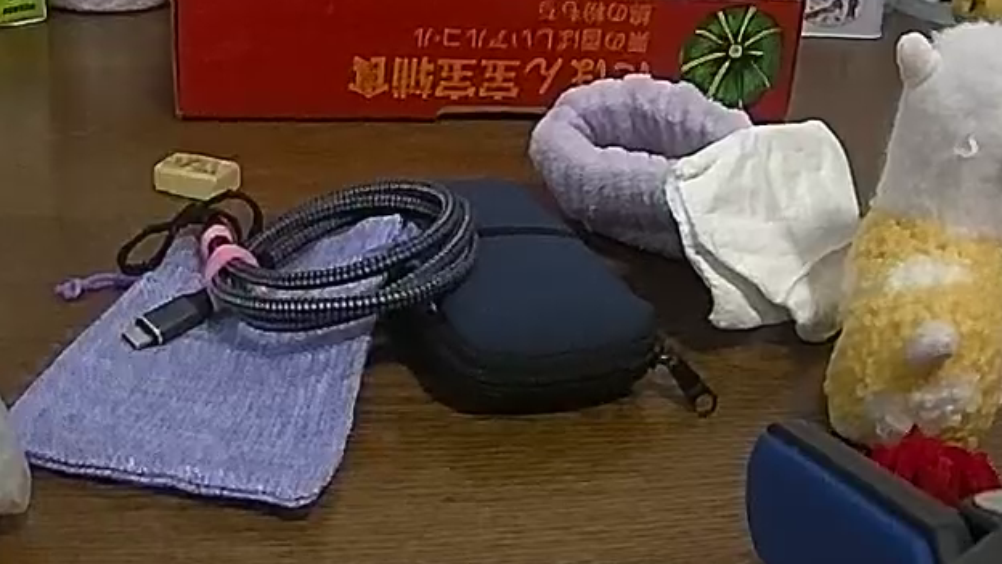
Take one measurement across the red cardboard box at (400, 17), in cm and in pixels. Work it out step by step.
Physical size ≈ 32.0 cm
Edges: (175, 14), (801, 25)
Size in pixels = sqrt((801 - 175)^2 + (25 - 14)^2) = 626 px
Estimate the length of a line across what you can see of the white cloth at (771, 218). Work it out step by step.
Physical size ≈ 7.6 cm
Edges: (739, 132), (817, 340)
Size in pixels = sqrt((817 - 739)^2 + (340 - 132)^2) = 222 px
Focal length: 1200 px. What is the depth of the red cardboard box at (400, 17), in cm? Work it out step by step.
Distance = focal length * physical size / size in pixels = 1200 * 32.0 / 626 = 61.3 cm
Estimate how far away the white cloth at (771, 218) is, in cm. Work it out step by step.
Distance = focal length * physical size / size in pixels = 1200 * 7.6 / 222 = 41.1 cm
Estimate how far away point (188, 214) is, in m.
0.416
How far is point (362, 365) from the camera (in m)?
0.368
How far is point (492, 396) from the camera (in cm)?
34.0
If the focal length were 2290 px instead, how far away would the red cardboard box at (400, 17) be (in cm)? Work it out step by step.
Distance = focal length * physical size / size in pixels = 2290 * 32.0 / 626 = 117.1 cm
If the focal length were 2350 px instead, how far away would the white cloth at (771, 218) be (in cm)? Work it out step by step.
Distance = focal length * physical size / size in pixels = 2350 * 7.6 / 222 = 80.5 cm
